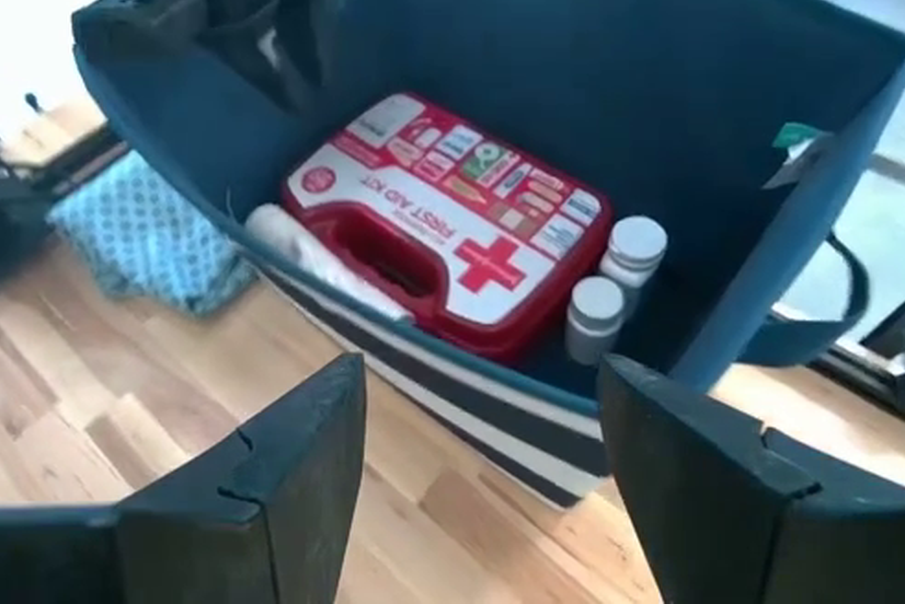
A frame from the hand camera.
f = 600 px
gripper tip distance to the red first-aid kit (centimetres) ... 36.6
